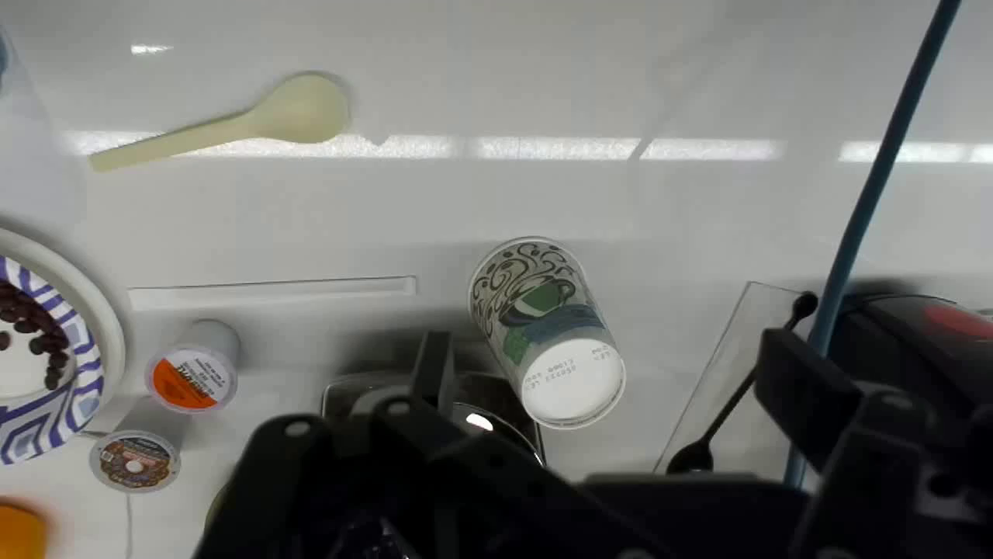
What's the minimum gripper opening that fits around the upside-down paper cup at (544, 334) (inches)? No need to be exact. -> 3
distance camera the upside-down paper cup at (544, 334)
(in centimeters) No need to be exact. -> 31
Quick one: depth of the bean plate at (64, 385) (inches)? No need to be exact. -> 14
